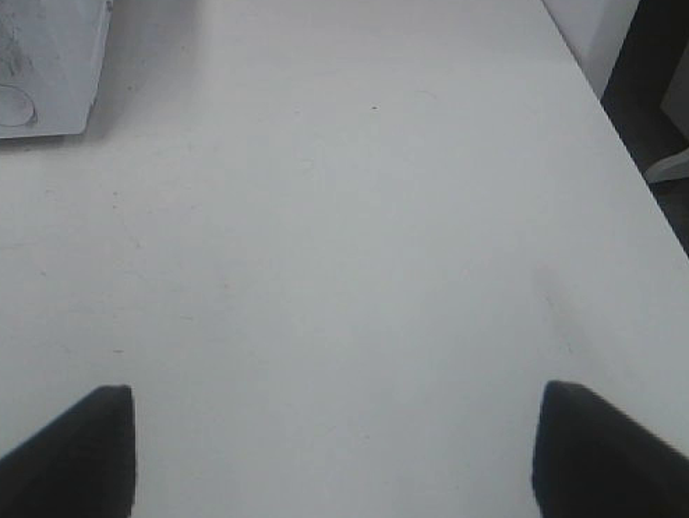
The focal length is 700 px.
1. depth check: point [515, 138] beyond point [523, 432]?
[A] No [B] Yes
B
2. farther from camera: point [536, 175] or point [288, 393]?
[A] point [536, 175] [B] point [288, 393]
A
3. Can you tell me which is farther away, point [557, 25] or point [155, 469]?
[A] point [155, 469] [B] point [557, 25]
B
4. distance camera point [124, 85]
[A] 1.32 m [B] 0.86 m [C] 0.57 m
C
